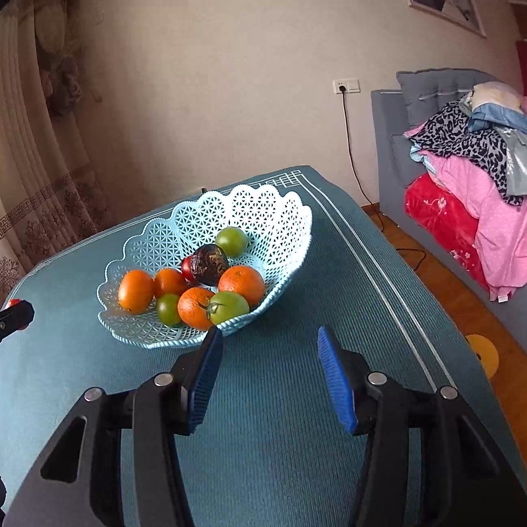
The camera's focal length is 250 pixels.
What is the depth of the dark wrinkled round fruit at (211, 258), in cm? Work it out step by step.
Physical size ≈ 3.9 cm
Opposite edges: (197, 281), (219, 247)
Size in the image = sqrt((219 - 197)^2 + (281 - 247)^2) = 40 px
Depth = focal length * physical size / size in the image = 250 * 3.9 / 40 = 24.4 cm
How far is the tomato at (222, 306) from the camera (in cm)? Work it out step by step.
Physical size ≈ 2.7 cm
Opposite edges: (208, 312), (244, 298)
Size in the image = sqrt((244 - 208)^2 + (312 - 298)^2) = 39 px
Depth = focal length * physical size / size in the image = 250 * 2.7 / 39 = 17.3 cm
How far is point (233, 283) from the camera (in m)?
0.193
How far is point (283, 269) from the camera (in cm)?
22.2
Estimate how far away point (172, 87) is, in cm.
98.8
